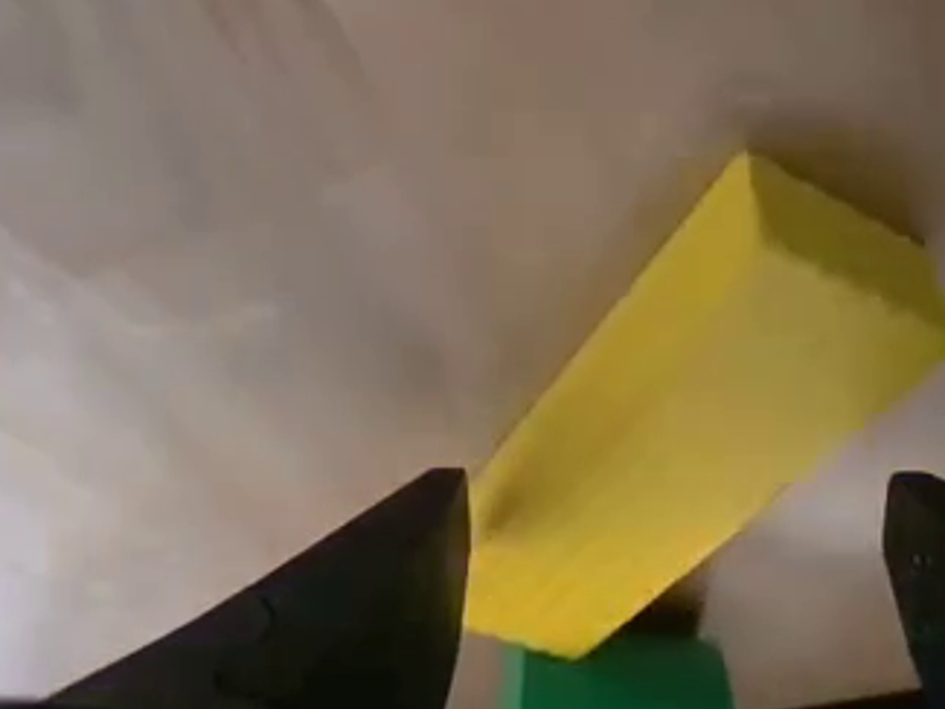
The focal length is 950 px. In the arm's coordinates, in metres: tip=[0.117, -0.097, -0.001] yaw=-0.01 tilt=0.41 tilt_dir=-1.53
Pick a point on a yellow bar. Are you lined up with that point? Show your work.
Yellow bar: at (708, 399)
Where the gripper would land: (679, 526)
Error right in the picture ≈ 0.001 m
Error up in the picture ≈ 0.024 m
Picture right, in the arm's axes = (cos(yaw), sin(yaw)) = (cos(-0.01), sin(-0.01)) = (1.000, -0.010)
Picture up, in the arm's axes = (-sin(yaw), cos(yaw)) = (0.010, 1.000)
Move = error right × picture right + error up × picture up = 0.001 × (1.000, -0.010) + 0.024 × (0.010, 1.000) = (0.001, 0.024) m
New position = tip + move = (0.117, -0.097) + (0.001, 0.024) = (0.118, -0.073) m
Length of the move = √(0.001² + 0.024²) = 0.024 m
Lined up (within 0.02 m)? 0.024 ≥ 0.02, so no
